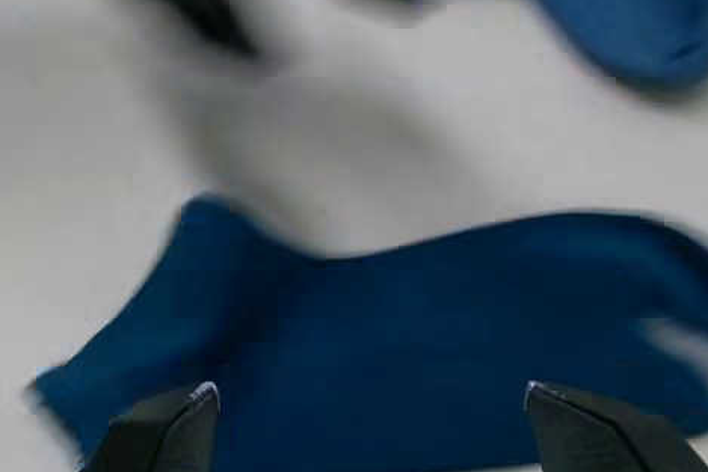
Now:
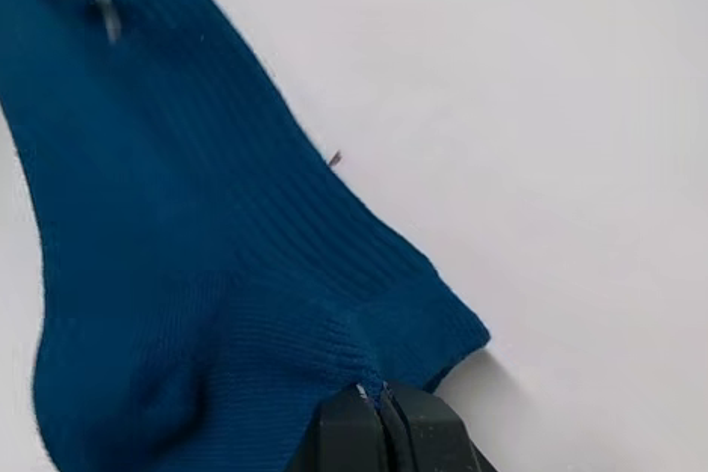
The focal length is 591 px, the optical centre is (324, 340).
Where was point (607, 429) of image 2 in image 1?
out of view
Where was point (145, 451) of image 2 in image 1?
out of view
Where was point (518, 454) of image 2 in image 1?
out of view
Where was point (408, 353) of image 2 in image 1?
out of view
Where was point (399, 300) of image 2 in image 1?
out of view
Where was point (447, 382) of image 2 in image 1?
out of view
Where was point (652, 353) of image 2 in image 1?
out of view
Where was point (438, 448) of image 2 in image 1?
on the gripper
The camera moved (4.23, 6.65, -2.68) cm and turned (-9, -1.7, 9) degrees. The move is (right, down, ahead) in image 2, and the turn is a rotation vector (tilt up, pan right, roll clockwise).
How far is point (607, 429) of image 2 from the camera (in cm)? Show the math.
Match in image 1: out of view, so can't triangulate
Estimated depth ≈ 13.1 cm
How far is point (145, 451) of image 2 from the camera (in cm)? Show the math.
Match in image 1: out of view, so can't triangulate
Estimated depth ≈ 13.0 cm
